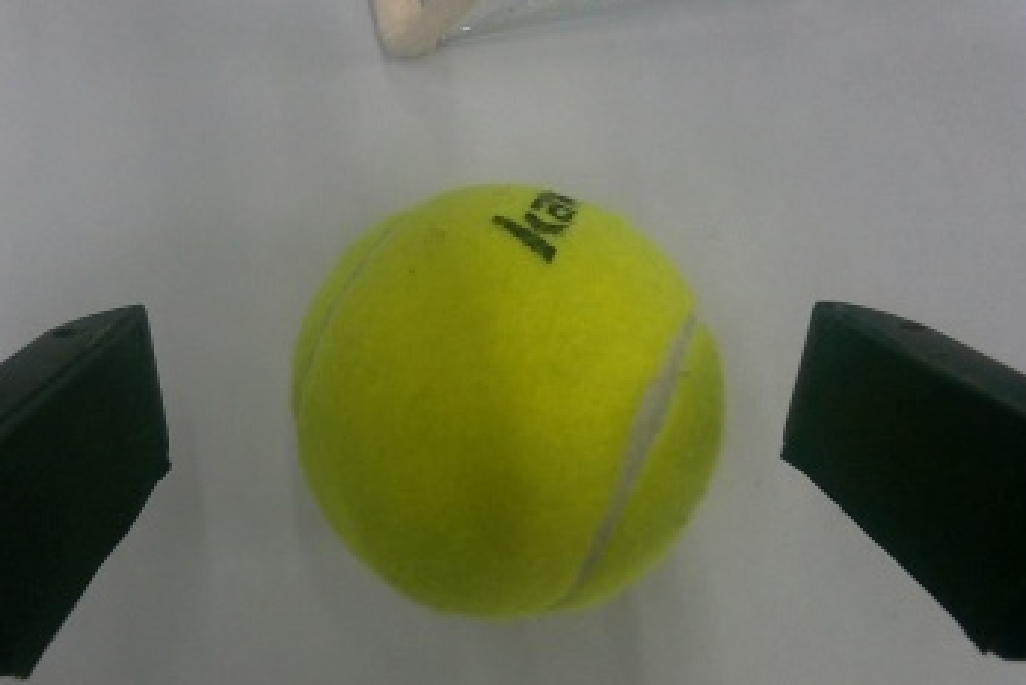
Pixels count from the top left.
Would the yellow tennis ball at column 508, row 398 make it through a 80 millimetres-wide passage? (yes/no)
Yes

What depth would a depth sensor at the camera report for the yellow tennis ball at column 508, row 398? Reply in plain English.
About 75 millimetres.

